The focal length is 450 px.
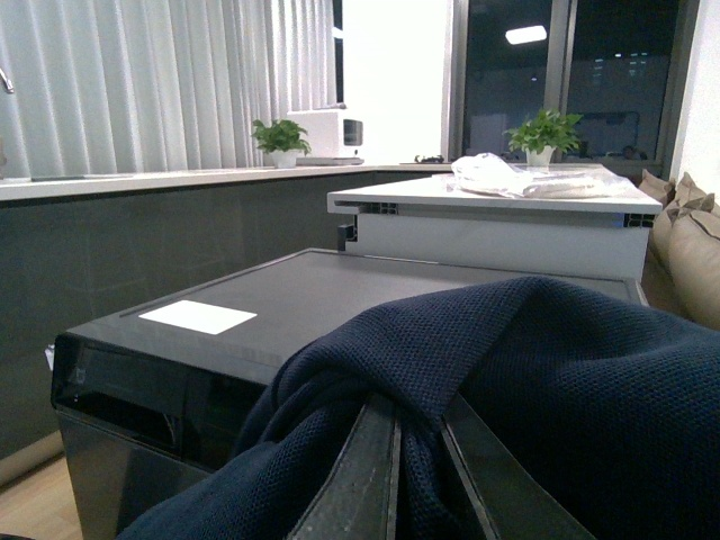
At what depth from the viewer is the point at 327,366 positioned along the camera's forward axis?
0.092 meters

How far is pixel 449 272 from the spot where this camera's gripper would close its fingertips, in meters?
0.645

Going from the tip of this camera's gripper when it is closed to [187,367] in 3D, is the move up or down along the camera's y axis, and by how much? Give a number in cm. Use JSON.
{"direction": "down", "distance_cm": 6.1}

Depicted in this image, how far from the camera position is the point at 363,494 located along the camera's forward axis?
6.3 centimetres

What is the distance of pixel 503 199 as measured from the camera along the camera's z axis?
2.441 ft

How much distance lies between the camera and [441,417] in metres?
0.081

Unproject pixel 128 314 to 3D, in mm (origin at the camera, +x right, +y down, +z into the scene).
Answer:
(-274, 46, 527)

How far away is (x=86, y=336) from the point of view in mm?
458

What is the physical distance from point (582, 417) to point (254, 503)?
2.56 inches

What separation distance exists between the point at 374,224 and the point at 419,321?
774 millimetres

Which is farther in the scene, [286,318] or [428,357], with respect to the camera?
[286,318]

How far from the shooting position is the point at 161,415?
42.8 centimetres

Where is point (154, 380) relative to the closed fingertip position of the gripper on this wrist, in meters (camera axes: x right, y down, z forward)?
(-0.203, 0.078, 0.323)

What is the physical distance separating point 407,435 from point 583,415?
0.035 meters

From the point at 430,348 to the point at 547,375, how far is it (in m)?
0.027

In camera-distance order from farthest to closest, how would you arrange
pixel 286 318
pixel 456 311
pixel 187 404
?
pixel 286 318 > pixel 187 404 > pixel 456 311

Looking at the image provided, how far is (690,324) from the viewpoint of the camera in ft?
0.324

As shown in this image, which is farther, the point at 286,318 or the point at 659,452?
the point at 286,318

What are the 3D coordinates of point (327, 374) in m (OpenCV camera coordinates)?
(-0.007, 0.020, 0.093)

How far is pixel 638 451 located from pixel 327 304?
51.1 centimetres

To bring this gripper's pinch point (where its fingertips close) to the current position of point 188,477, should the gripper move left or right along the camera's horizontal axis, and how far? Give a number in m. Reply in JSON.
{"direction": "left", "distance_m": 0.171}

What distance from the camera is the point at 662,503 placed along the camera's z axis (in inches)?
3.02

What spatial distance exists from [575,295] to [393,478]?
60 mm

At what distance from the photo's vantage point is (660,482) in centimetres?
7.6

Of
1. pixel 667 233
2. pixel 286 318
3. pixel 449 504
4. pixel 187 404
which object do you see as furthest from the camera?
pixel 667 233

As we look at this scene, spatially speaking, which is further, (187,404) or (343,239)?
(343,239)

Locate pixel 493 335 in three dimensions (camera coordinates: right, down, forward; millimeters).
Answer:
(27, 12, 89)
